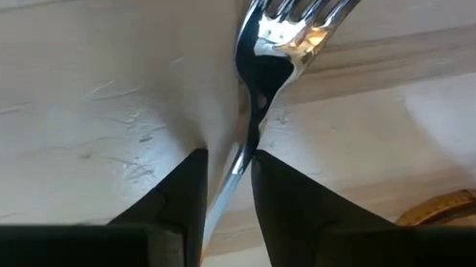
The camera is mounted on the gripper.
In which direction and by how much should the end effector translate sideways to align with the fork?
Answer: 0.4 in to the right
